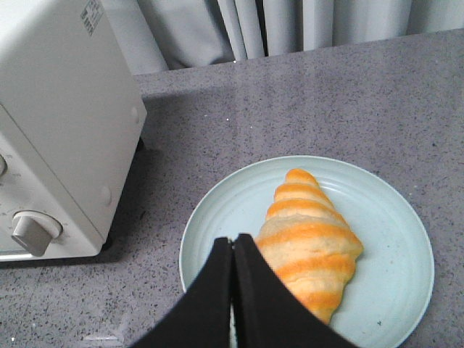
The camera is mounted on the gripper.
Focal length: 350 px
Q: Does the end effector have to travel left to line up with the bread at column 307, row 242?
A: No
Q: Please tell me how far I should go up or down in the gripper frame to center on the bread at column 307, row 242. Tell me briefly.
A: Go 8.0 cm down.
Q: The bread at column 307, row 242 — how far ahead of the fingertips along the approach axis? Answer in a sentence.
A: For the fingertips to be even with the bread at column 307, row 242, the arm must advance 13.5 cm.
